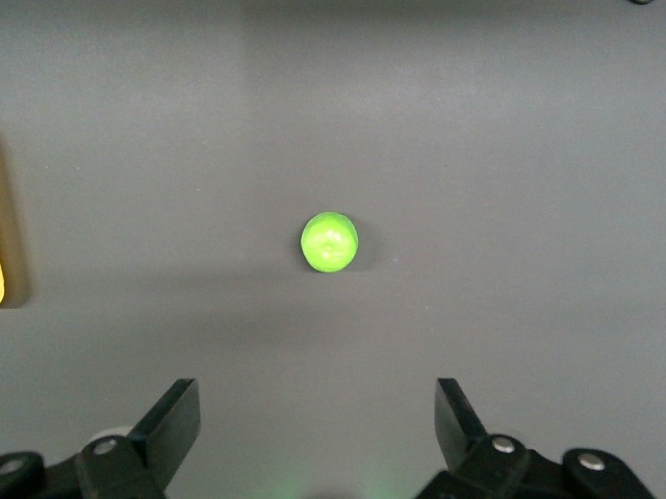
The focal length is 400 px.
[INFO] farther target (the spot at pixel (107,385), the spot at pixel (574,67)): spot at pixel (107,385)
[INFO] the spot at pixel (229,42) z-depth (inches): 20.2
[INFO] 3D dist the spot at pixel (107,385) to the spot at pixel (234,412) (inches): 8.0
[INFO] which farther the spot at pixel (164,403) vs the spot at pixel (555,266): spot at pixel (555,266)
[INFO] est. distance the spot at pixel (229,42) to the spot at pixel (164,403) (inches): 19.8
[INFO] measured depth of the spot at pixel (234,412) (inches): 25.1
